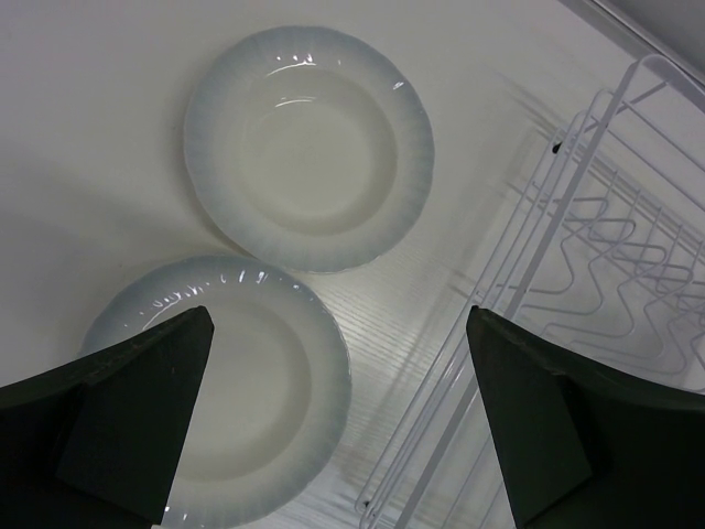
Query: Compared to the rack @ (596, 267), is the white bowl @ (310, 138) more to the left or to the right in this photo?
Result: Left
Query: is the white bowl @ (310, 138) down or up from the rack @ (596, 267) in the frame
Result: Up
